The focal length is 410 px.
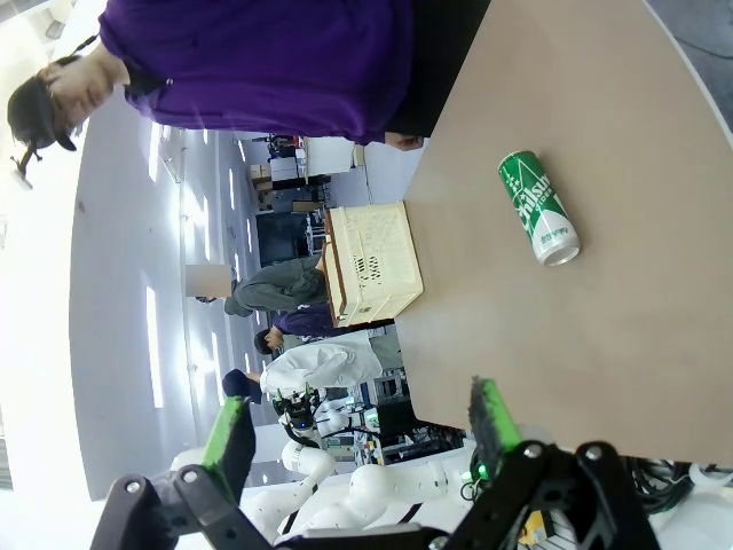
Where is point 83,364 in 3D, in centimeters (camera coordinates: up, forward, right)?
(-49.0, 201.6, -169.4)

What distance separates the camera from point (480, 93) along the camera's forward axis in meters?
0.58

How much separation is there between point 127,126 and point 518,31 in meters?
3.74

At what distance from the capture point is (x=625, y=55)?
0.28m

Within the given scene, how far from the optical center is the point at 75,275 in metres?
2.08

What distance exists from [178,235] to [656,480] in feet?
16.15

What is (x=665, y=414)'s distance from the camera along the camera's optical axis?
304 millimetres

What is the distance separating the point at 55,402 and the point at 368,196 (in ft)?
13.97

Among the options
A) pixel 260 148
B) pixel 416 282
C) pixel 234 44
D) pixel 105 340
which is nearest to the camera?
pixel 234 44

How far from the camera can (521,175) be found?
448mm

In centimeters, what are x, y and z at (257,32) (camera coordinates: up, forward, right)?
(50.3, 70.3, -22.1)

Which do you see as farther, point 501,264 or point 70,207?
point 70,207

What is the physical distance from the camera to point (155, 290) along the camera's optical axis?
3.57m

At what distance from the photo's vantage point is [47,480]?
65.00 inches

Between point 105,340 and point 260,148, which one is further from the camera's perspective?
point 260,148

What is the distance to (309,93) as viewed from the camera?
2.631ft

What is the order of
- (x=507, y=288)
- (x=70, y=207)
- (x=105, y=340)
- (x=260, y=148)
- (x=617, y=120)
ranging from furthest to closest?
(x=260, y=148) → (x=105, y=340) → (x=70, y=207) → (x=507, y=288) → (x=617, y=120)

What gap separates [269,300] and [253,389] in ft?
1.70

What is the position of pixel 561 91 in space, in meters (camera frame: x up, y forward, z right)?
(0.214, 0.391, 0.218)

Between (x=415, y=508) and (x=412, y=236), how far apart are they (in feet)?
2.49

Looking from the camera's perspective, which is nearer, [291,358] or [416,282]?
[416,282]

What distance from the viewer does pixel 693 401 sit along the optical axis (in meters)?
0.27

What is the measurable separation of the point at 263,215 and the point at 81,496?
4.29 m
